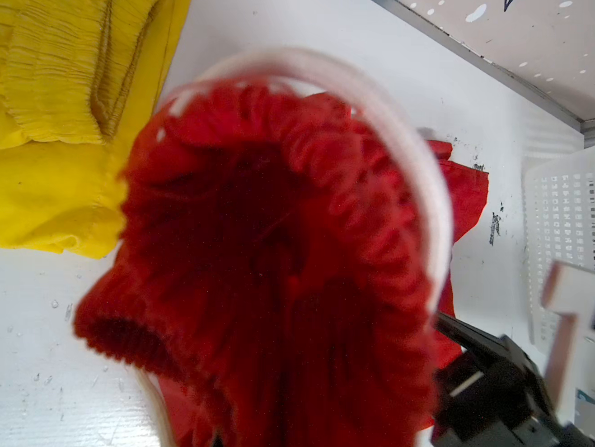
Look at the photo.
Input: does the spot at (587, 205) exceed 29 inches in distance from the camera
a. Yes
b. No
Output: b
Input: does the spot at (480, 224) exceed 10 inches in distance from the camera
a. No
b. Yes
Output: b
Input: does the spot at (458, 323) exceed 20 inches in distance from the camera
a. No
b. Yes
Output: a
